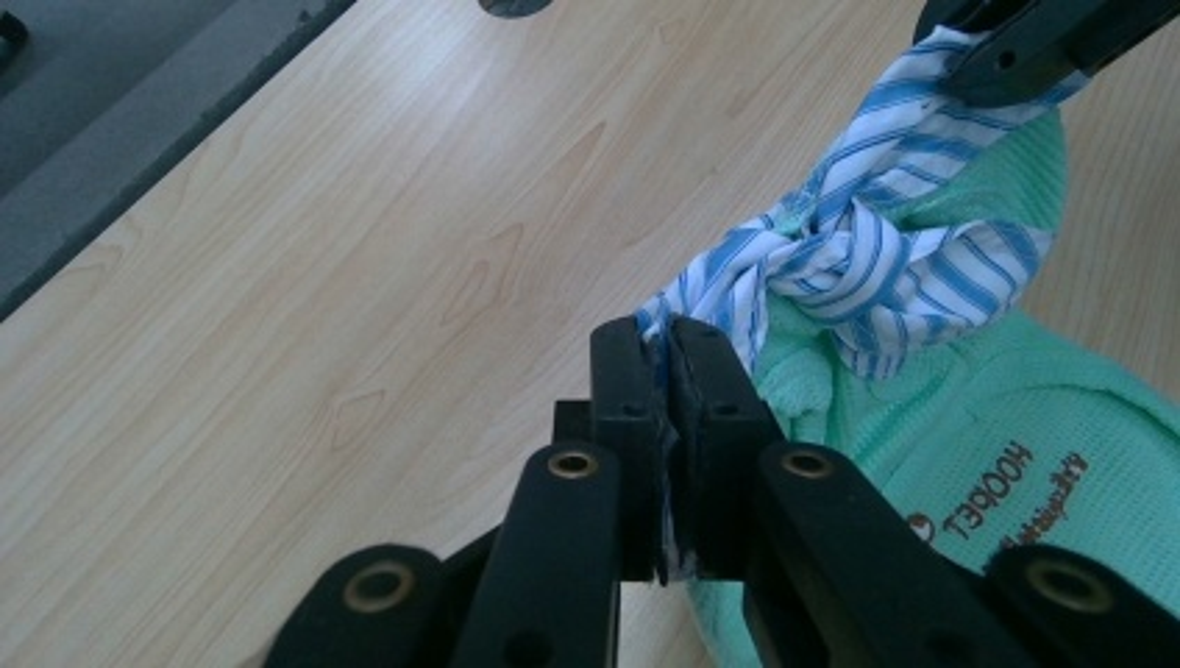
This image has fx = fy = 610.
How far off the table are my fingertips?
roughly 13 centimeters

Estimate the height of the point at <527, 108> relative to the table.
roughly 0 centimeters

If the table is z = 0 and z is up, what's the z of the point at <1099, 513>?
roughly 2 centimeters

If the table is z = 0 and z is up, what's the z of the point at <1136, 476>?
roughly 2 centimeters

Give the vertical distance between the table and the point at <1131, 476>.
roughly 2 centimeters

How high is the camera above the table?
roughly 24 centimeters

